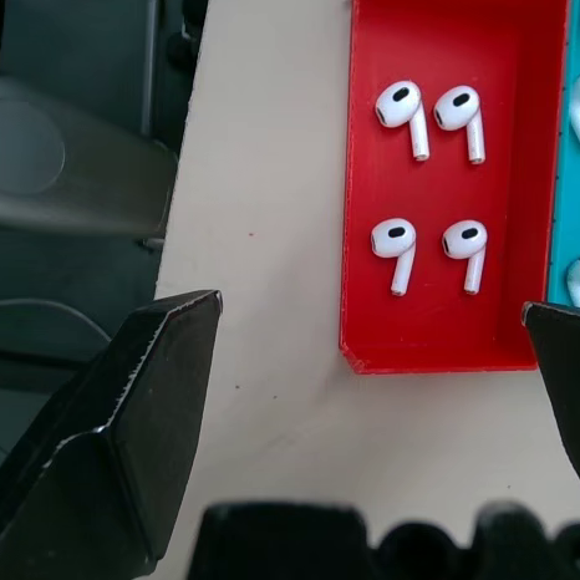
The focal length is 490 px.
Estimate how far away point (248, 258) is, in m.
0.20
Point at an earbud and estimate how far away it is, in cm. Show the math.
Pixel: (456, 110)
Endpoints: (442, 128), (480, 123)
Apparent span = sqrt((480 - 442)^2 + (128 - 123)^2) = 38 px
True span: about 1.6 cm
Depth = focal length * true span / apparent span = 490 * 1.6 / 38 = 20.6 cm
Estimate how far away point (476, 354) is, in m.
0.20
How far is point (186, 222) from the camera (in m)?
0.19
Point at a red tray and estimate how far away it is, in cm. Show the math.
Pixel: (489, 37)
Endpoints: (346, 173), (554, 181)
Apparent span = sqrt((554 - 346)^2 + (181 - 173)^2) = 208 px
True span: about 7.9 cm
Depth = focal length * true span / apparent span = 490 * 7.9 / 208 = 18.6 cm
